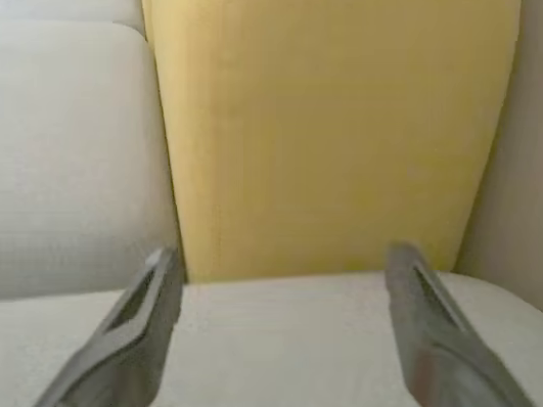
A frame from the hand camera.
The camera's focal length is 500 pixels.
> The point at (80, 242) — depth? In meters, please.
The point at (80, 242) sits 0.514 meters from the camera.
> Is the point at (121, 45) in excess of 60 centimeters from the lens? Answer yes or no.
yes
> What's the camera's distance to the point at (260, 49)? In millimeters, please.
From where the picture was taken, the point at (260, 49) is about 404 millimeters away.
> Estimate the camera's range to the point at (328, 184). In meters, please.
The depth of the point at (328, 184) is 0.468 meters.
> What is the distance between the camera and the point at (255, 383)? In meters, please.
Seen from the camera, the point at (255, 383) lies at a depth of 0.304 meters.
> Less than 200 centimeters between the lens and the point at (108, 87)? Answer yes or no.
yes
